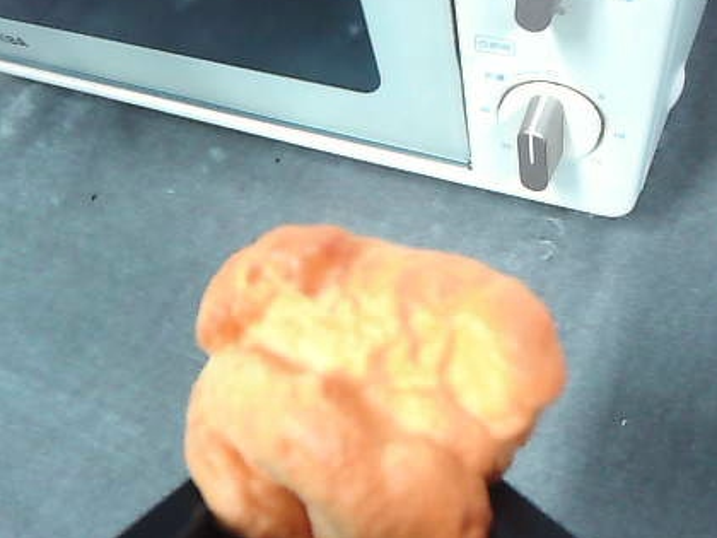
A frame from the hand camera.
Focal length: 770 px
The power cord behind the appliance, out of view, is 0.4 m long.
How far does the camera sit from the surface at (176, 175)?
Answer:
~400 mm
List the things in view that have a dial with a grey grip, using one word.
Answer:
Oven
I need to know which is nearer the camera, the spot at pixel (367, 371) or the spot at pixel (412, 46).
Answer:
the spot at pixel (367, 371)
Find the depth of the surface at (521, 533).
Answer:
~94 mm
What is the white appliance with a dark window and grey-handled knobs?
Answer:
A microwave or toaster oven
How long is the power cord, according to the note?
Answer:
0.4 m
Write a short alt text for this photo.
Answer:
A lumpy golden-brown item is held above a grey-blue surface, near a white appliance.
